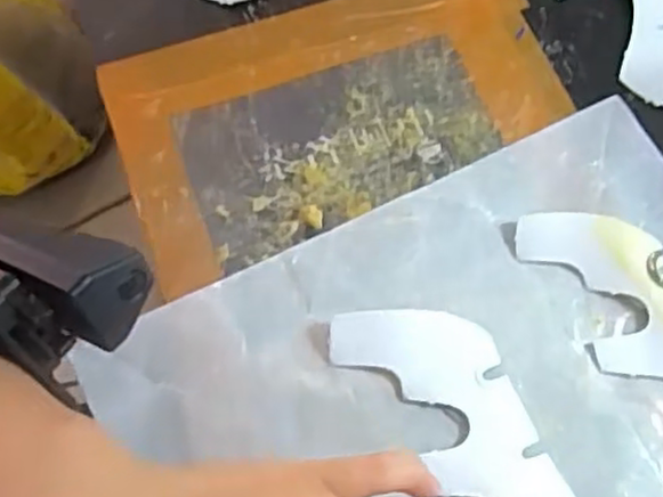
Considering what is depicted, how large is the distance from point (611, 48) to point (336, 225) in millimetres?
174

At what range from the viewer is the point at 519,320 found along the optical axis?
0.332 meters

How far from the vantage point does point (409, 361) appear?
0.323m

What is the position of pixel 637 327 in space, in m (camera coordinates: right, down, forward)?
(0.130, 0.034, 0.325)

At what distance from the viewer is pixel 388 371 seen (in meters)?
0.323

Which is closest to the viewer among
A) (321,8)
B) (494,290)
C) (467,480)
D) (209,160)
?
(467,480)

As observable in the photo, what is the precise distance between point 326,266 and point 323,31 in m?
0.139

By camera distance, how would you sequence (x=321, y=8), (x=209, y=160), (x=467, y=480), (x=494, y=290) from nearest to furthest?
1. (x=467, y=480)
2. (x=494, y=290)
3. (x=209, y=160)
4. (x=321, y=8)

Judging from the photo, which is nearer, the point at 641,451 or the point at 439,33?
the point at 641,451

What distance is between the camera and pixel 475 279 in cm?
34.1

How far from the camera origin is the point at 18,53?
1.089 meters

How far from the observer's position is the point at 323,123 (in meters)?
0.383

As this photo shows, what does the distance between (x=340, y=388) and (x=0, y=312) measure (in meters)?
0.126

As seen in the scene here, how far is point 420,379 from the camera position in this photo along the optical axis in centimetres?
32.1

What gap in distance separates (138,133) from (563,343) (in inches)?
8.66

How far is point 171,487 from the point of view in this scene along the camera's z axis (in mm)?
254

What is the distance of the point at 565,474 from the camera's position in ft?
0.997

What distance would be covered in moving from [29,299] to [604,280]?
223 millimetres

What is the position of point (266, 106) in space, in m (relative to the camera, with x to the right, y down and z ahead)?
(-0.031, -0.070, 0.390)

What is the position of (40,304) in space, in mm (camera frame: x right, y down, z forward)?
(-92, 18, 273)

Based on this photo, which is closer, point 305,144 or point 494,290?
point 494,290

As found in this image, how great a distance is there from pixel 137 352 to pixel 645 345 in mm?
208

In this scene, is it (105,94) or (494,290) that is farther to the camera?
(105,94)
